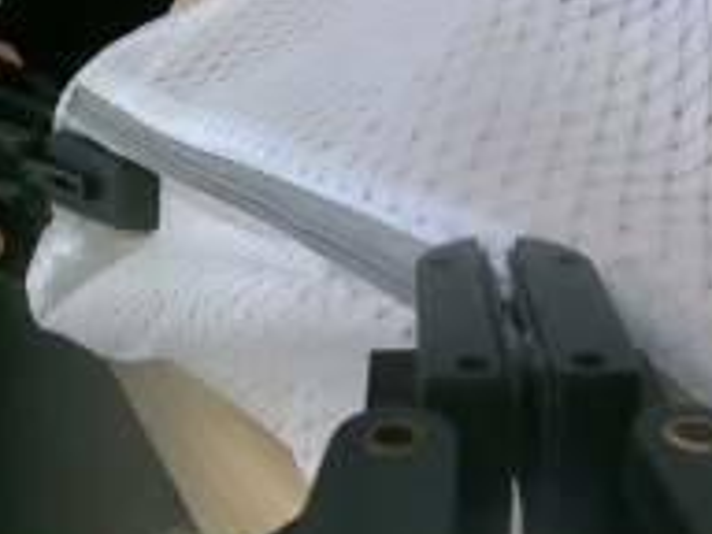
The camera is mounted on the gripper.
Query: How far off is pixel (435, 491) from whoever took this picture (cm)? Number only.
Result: 6.2
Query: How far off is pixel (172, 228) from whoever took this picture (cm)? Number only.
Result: 24.5
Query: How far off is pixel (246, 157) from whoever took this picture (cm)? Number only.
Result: 18.4
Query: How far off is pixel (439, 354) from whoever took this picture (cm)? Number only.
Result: 8.0
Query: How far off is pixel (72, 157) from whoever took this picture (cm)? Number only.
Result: 25.1
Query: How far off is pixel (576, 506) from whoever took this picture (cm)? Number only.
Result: 7.9
